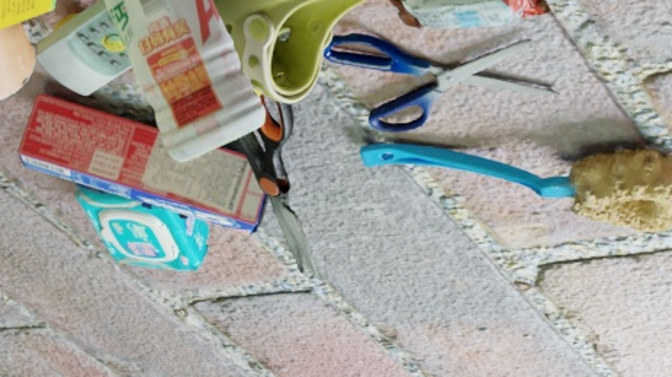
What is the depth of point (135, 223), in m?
1.170
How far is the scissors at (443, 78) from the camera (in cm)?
96.0
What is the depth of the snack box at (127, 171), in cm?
110.5
